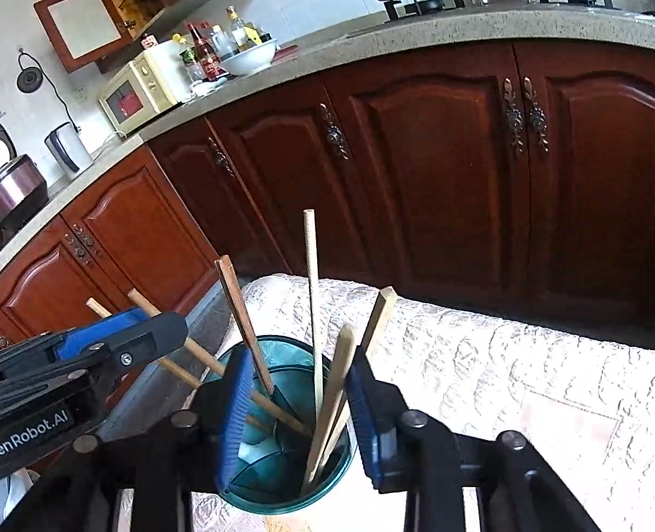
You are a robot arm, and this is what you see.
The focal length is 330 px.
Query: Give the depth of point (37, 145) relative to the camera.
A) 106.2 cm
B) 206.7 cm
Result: A
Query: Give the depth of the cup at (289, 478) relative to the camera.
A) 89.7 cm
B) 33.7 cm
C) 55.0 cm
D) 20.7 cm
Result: D
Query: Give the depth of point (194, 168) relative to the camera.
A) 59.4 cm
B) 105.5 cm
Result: B
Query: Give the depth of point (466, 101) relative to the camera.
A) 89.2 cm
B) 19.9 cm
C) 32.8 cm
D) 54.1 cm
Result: D
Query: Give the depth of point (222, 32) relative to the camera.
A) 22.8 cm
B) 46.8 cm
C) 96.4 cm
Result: C
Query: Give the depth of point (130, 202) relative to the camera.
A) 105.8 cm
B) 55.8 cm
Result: A
